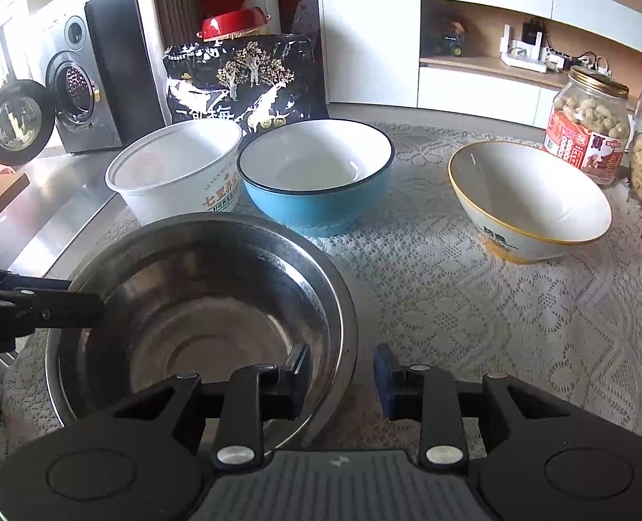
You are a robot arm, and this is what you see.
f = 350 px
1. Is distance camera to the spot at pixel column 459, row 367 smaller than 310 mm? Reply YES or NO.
YES
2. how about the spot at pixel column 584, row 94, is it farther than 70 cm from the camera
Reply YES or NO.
NO
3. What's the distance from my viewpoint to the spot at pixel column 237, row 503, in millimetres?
44
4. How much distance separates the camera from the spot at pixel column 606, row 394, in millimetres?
184
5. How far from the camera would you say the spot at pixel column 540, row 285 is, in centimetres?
26.3
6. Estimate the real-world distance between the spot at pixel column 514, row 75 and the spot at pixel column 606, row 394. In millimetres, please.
1575
